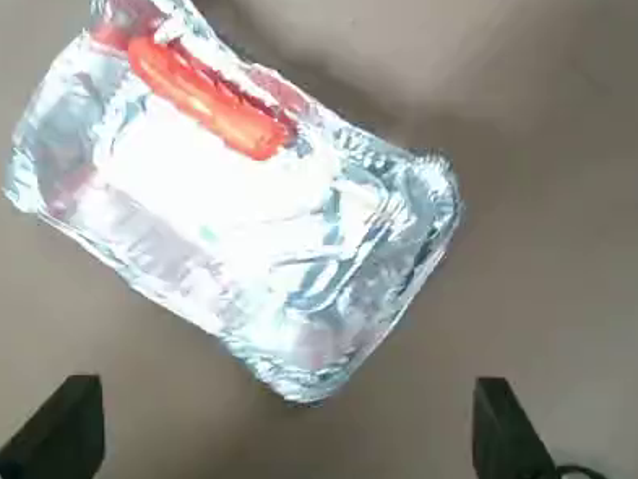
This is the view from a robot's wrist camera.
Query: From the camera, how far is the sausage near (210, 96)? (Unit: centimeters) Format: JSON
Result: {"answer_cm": 33.7}
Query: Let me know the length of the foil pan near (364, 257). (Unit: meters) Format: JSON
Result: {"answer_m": 0.234}
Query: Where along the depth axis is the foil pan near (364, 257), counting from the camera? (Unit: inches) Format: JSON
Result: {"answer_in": 13.8}
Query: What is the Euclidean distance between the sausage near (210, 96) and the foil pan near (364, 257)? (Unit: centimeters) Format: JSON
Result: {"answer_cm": 12.1}
